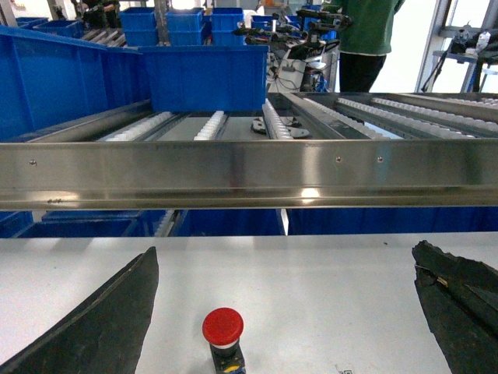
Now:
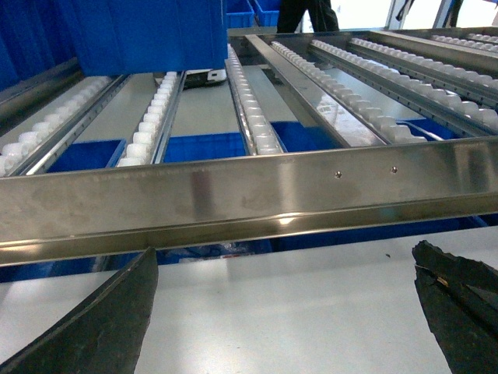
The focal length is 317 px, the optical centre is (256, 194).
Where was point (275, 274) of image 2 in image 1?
[291, 248]
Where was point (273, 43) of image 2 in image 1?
[305, 99]
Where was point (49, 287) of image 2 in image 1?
[119, 244]
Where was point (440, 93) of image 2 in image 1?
[434, 128]
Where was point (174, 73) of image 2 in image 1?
[222, 112]
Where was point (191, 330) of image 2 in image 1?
[223, 276]
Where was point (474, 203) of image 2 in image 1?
[449, 195]
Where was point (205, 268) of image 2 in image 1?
[236, 239]
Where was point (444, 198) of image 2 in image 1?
[423, 187]
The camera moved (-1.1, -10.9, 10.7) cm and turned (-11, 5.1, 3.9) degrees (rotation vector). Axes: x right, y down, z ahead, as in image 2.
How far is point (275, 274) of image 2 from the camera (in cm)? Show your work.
Match in image 1: (291, 248)
Lens distortion: small
Without the rotation = (291, 248) rotated by (11, -5.1, -3.9) degrees = (264, 185)
Parallax in y = 185 - 274 = -89 px
Pixels from centre = 185 - 194 = -9 px
Depth = (focal length · move down - pixels from centre · move ahead) / parallax = (317 · (-10.9) - (-9) · 10.7) / (-89) = (-3455.3 - (-96.3)) / (-89) = -3359 / (-89) = 37.7 cm
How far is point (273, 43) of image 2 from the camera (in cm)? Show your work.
Match in image 1: (305, 99)
Lens distortion: small
Without the rotation = (305, 99) rotated by (11, -5.1, -3.9) degrees = (270, 27)
Parallax in y = 27 - 43 = -16 px
Pixels from centre = 27 - 194 = -167 px
Depth = (focal length · move down - pixels from centre · move ahead) / parallax = (317 · (-10.9) - (-167) · 10.7) / (-16) = (-3455.3 - (-1786.9)) / (-16) = -1668.4 / (-16) = 104.3 cm
